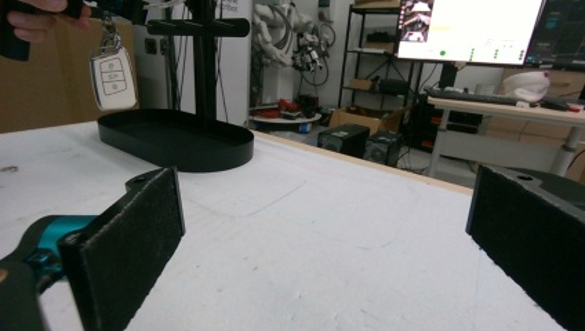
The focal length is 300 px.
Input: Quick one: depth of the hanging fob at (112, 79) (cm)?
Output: Approximately 31 centimeters
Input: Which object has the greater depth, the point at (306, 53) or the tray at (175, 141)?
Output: The point at (306, 53)
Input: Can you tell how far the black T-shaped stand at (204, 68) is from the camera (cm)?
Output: Approximately 52 centimeters
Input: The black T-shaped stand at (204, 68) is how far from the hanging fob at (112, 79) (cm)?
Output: Approximately 24 centimeters
